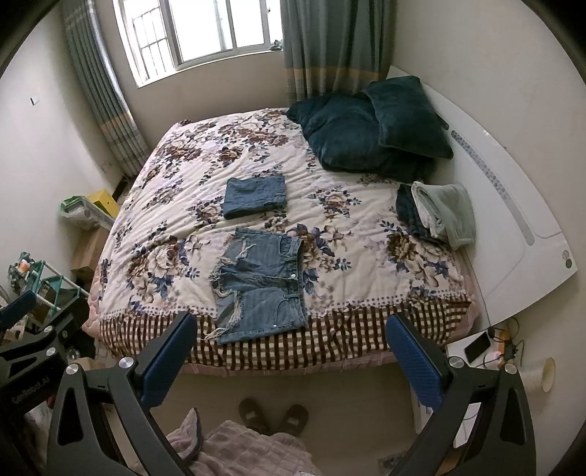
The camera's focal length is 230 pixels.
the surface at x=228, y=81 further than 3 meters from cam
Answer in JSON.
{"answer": false}

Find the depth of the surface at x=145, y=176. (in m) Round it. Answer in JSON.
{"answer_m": 1.3}

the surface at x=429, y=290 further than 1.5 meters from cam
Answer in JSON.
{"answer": false}

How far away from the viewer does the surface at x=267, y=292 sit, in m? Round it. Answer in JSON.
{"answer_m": 0.8}

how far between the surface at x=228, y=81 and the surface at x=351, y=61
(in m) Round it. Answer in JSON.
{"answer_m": 1.1}

